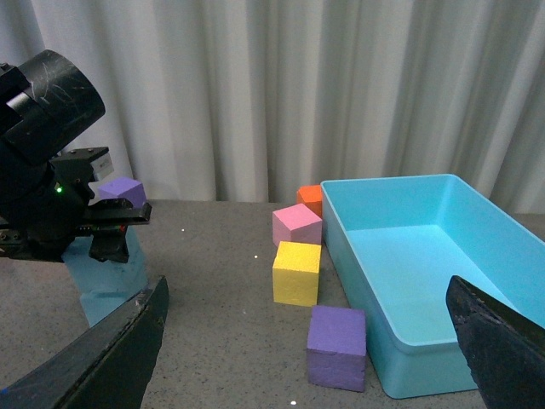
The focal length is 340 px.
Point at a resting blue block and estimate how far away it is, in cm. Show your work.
Location: (106, 283)
Edge pixels: (76, 285), (144, 258)
Size in the image = √((144 − 76)² + (285 − 258)²) = 73 px
True size ≈ 8.5 cm
Depth = focal length × true size / size in the image = 340 × 8.5 / 73 = 39.6 cm
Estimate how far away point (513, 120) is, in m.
0.605
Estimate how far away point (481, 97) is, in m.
0.624
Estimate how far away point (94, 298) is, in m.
0.387
